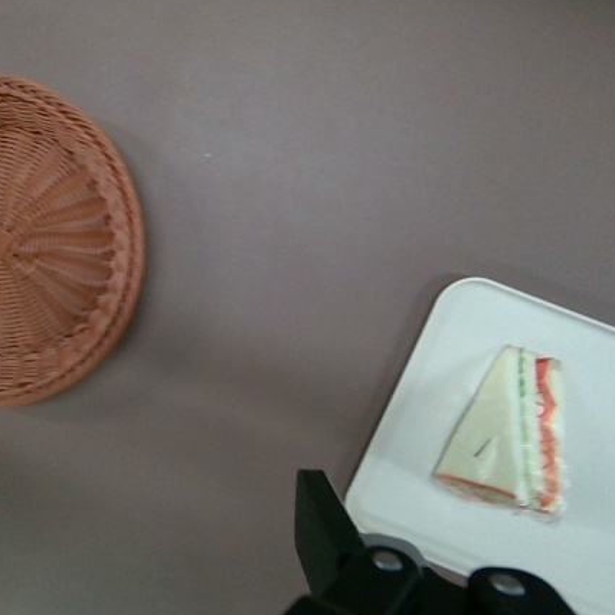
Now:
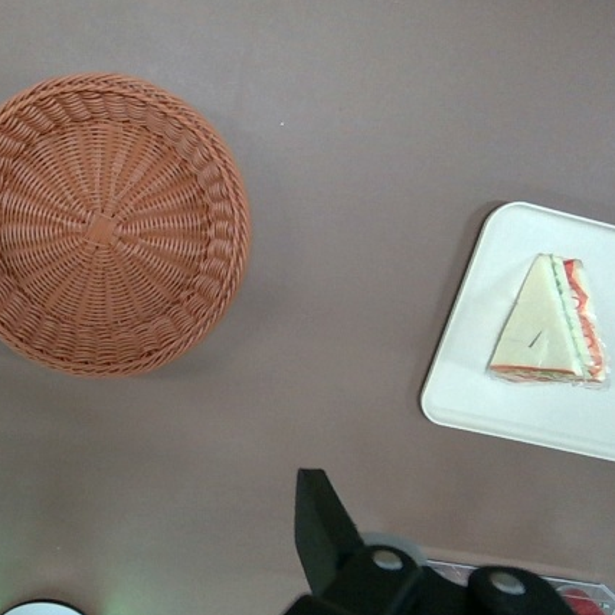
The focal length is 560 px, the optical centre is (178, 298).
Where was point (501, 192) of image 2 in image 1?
[463, 264]
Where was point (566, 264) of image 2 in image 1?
[539, 362]
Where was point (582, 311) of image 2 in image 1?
[546, 422]
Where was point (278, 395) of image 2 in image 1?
[177, 463]
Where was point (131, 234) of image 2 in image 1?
[28, 252]
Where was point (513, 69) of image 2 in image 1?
[483, 124]
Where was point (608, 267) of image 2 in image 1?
[597, 375]
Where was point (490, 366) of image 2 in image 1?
[435, 474]
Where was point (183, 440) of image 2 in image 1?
[66, 495]
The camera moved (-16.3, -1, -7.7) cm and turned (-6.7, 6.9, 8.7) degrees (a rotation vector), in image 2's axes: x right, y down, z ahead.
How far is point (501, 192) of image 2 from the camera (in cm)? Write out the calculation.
Same point in image 1: (463, 264)
Lens distortion: small
Without the rotation = (463, 264) rotated by (6.7, -6.9, -8.7) degrees = (374, 165)
Shift in x = 374 - 501 = -127 px
Pixels from centre = 374 - 178 = 196 px
Depth = (focal length · move right - pixels from centre · move ahead) / shift = (560 · (-16.3) - 196 · (-7.7)) / (-127) = (-9128 - (-1509.2)) / (-127) = -7618.8 / (-127) = 60.0 cm
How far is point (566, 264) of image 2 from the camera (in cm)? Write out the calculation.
Same point in image 1: (539, 362)
Lens distortion: small
Without the rotation = (539, 362) rotated by (6.7, -6.9, -8.7) degrees = (450, 248)
Shift in x = 450 - 566 = -116 px
Pixels from centre = 450 - 178 = 272 px
Depth = (focal length · move right - pixels from centre · move ahead) / shift = (560 · (-16.3) - 272 · (-7.7)) / (-116) = (-9128 - (-2094.4)) / (-116) = -7033.6 / (-116) = 60.6 cm
